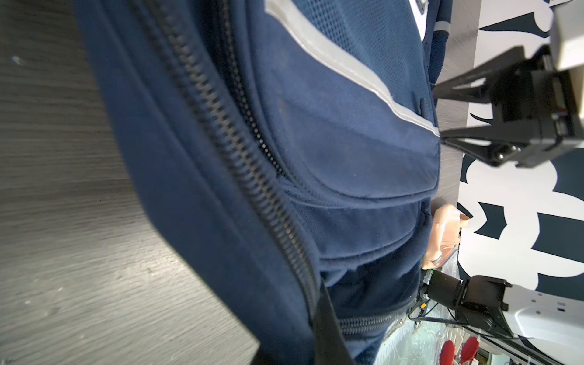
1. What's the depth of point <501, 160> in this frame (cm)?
About 22.5 cm from the camera.
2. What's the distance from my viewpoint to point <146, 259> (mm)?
Roughly 132 mm.
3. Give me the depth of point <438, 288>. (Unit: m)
Estimated at 0.451 m.
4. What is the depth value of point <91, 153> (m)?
Roughly 0.111 m from the viewpoint.
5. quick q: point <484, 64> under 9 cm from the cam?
no
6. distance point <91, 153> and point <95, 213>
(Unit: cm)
About 3.1 cm.
